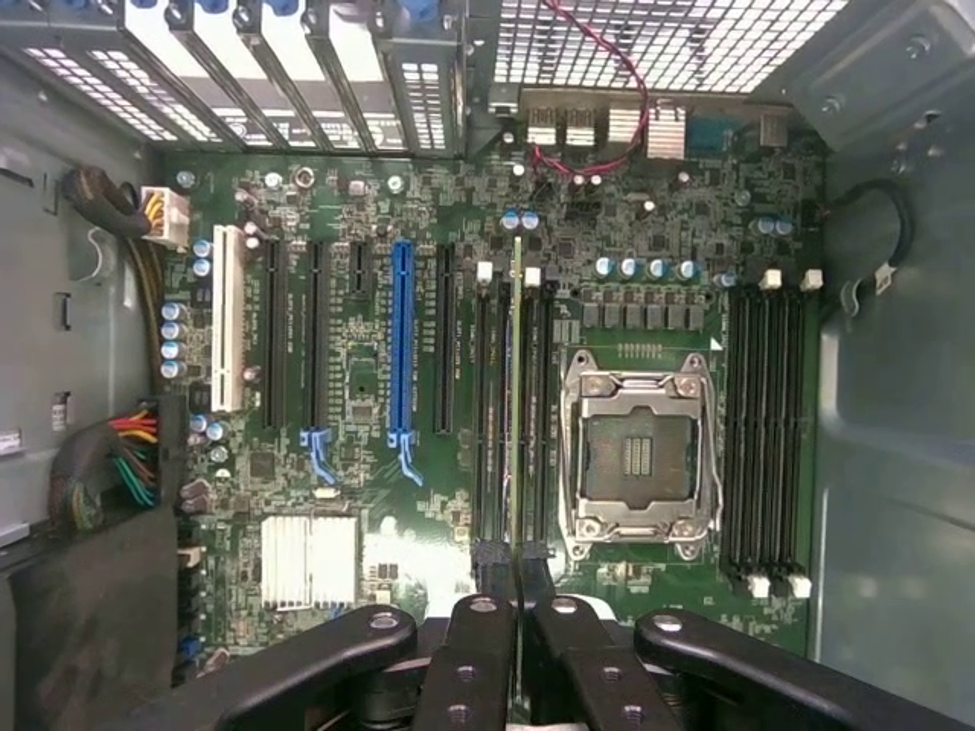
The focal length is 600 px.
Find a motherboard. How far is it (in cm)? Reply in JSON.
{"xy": [434, 358], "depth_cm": 29.2}
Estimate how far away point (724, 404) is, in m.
0.30
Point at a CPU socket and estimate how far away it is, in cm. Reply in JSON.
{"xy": [637, 471], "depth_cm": 29.5}
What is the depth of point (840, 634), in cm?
28.4
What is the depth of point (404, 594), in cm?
29.6
